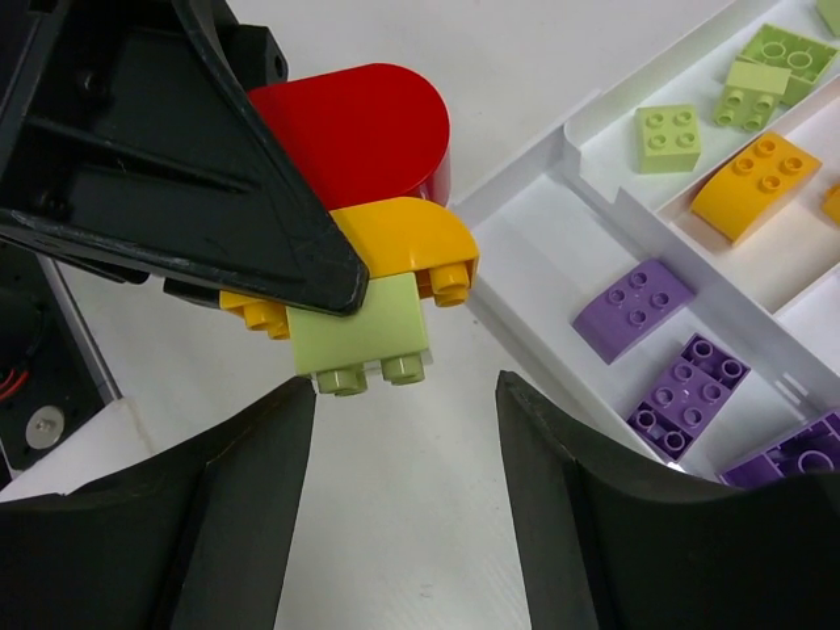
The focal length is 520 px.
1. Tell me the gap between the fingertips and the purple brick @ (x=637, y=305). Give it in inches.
7.2 in.
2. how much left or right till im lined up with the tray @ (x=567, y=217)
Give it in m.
Right by 0.099 m.
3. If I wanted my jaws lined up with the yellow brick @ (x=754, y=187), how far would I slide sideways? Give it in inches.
Right by 7.1 in.
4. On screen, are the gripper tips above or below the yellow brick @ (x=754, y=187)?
Below.
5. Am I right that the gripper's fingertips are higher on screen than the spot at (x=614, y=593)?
Yes.
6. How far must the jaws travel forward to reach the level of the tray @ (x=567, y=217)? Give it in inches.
7.1 in.
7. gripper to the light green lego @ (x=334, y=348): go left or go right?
Left.
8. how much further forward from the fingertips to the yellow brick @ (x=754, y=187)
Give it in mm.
144 mm.
